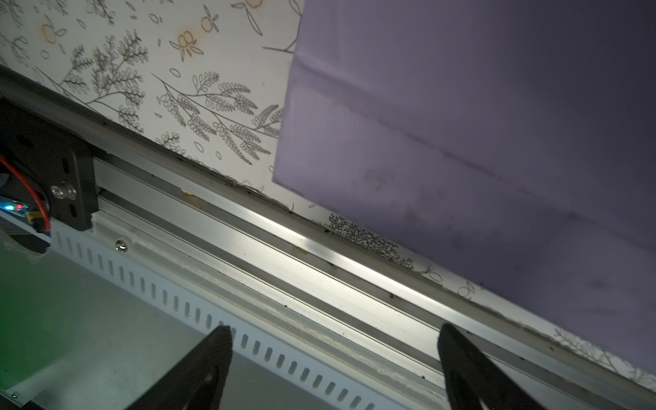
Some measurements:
Measured left/right from the fingertips, the aluminium rail located at 283,248 sits 3.2 centimeters left.
Projected onto the approach axis, the distance from the fingertips to the aluminium rail located at 283,248 comes to 5.9 centimeters.
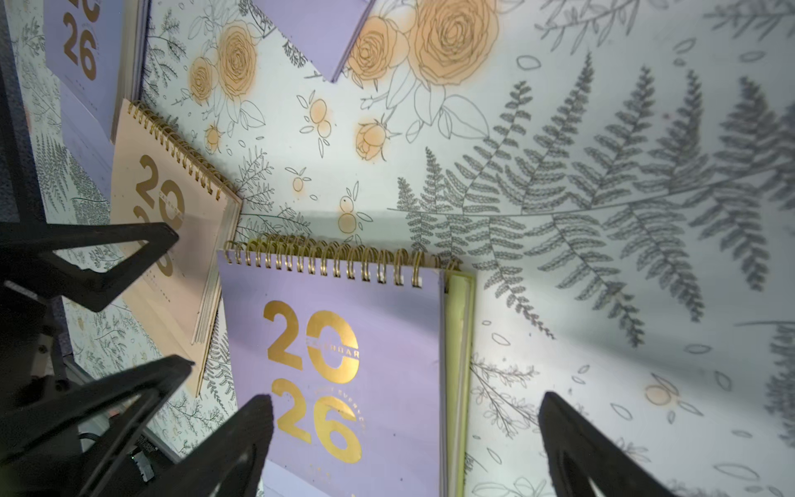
Measured left/right from the fingertips, the yellow-green calendar located at 458,344 sits 2.4 centimeters right.
Projected onto the approach axis, the distance from the fingertips to the yellow-green calendar located at 458,344 comes to 2.9 centimeters.
